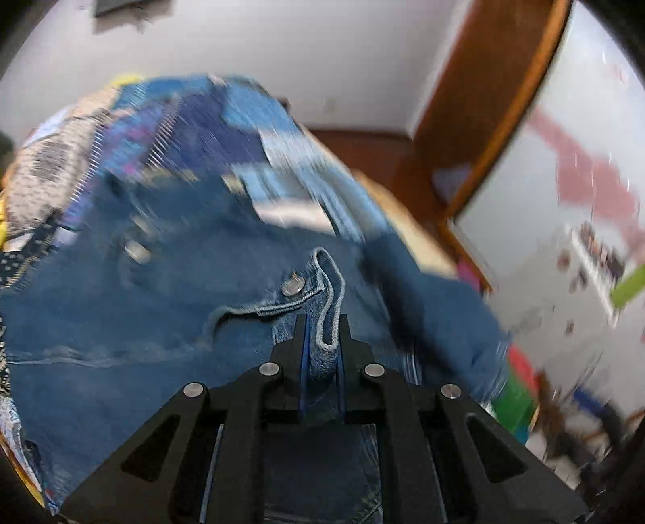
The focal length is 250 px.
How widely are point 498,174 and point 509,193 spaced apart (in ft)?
0.335

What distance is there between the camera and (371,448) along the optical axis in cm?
15.7

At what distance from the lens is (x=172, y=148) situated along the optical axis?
1.038 ft

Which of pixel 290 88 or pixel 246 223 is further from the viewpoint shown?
pixel 290 88

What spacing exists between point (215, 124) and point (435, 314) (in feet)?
1.582

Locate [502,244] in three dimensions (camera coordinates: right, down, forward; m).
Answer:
(0.846, -0.078, 0.935)

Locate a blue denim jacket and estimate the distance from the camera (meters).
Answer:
(141, 315), 0.165 meters

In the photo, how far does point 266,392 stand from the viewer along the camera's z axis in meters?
0.070

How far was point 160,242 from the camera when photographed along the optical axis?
0.197 m

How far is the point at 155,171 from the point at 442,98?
203.7 centimetres

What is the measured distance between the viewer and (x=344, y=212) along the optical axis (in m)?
0.333

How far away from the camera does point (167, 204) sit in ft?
0.708

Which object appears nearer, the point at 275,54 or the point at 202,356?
the point at 202,356

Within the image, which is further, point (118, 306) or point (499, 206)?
point (499, 206)

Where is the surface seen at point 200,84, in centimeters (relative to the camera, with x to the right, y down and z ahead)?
(-28.8, -42.0, 42.1)

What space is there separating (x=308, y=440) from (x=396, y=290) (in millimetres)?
148

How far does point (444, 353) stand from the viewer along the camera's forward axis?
0.533ft

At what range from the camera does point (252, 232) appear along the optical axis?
0.250 m
